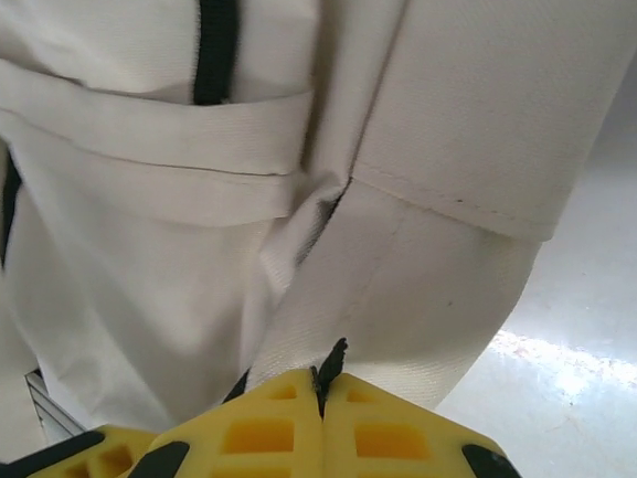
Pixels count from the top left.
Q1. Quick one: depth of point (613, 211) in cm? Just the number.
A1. 11.7

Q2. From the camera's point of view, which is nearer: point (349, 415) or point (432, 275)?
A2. point (349, 415)

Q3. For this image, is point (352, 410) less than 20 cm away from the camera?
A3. Yes

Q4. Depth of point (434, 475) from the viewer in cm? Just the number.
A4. 5.8

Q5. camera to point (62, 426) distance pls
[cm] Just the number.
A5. 57.3

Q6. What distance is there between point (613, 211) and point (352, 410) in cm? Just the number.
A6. 9.4

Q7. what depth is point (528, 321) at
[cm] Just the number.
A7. 14.1

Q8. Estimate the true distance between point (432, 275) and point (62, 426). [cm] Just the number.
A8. 63.2

